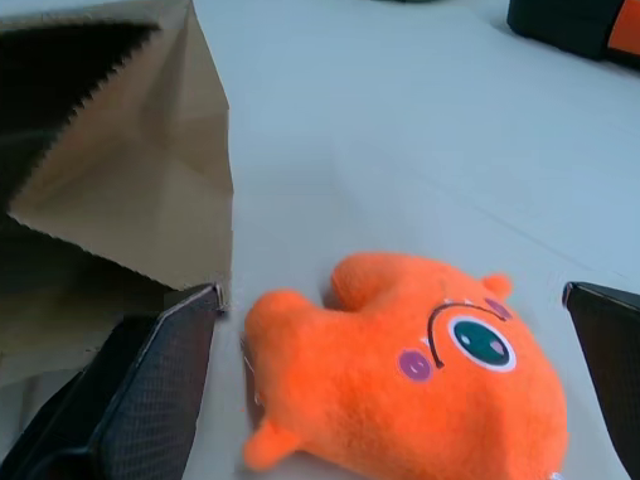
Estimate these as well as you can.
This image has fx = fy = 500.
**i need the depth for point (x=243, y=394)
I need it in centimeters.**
17.5 centimeters

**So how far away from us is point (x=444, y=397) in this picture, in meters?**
0.139 meters

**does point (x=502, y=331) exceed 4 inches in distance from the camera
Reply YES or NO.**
YES

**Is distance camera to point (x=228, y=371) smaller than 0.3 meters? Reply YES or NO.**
YES

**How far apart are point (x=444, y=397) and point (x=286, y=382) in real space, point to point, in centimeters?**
4.5 centimeters

